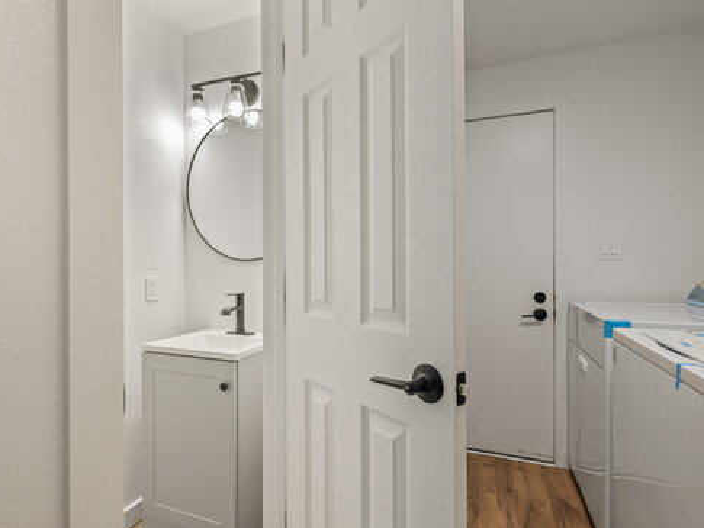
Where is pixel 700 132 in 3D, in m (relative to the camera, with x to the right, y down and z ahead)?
(1.88, -0.71, 2.25)

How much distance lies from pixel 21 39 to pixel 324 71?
0.65 metres

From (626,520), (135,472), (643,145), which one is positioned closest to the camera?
(626,520)

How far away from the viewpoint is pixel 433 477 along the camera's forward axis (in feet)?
2.51

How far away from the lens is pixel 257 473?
5.22ft

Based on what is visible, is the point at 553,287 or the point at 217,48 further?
the point at 553,287

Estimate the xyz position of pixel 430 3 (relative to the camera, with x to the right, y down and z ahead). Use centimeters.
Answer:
(14, -48, 76)

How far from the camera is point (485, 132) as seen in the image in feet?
8.75

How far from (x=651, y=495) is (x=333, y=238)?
116 centimetres

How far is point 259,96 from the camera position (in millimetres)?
1987

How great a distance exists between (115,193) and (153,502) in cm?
154

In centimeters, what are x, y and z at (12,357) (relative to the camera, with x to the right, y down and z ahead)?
(-47, 13, 54)

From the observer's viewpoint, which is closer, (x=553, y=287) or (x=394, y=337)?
(x=394, y=337)

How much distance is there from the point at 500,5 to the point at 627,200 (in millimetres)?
1297

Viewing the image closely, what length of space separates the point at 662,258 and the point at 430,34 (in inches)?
88.5

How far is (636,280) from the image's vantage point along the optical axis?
7.67 feet

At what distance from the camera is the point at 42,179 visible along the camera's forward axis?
0.57m

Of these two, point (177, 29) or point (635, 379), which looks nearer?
point (635, 379)

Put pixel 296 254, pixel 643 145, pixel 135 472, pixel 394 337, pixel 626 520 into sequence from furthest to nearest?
pixel 643 145 > pixel 135 472 > pixel 626 520 > pixel 296 254 > pixel 394 337

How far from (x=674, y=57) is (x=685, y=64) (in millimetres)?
71

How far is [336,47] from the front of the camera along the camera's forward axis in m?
1.00

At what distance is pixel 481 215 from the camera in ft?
8.71

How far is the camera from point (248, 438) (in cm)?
155
